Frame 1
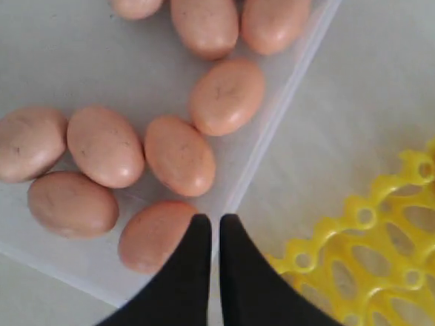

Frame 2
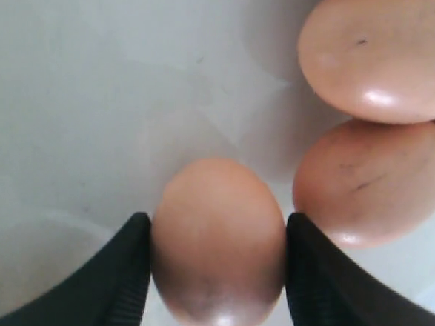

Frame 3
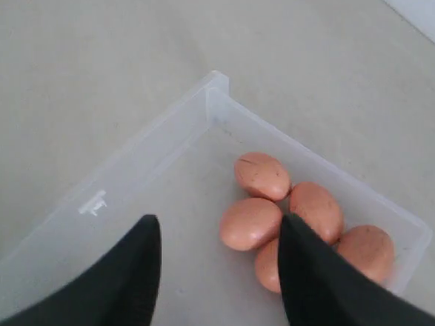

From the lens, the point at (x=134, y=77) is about 480 mm away.
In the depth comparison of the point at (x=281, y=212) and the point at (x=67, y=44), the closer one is the point at (x=281, y=212).
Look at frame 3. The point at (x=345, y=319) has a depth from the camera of 71 mm.
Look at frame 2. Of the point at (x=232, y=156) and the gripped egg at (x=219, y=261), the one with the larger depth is the point at (x=232, y=156).
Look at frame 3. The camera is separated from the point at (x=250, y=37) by 517 mm.
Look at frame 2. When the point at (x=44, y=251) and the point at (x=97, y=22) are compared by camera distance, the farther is the point at (x=44, y=251).
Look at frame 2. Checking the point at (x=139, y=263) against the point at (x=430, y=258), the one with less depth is the point at (x=139, y=263).
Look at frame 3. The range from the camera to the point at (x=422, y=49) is 485 mm.
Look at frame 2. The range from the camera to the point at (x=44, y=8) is 90 mm.
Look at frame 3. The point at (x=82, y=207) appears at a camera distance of 349 mm.
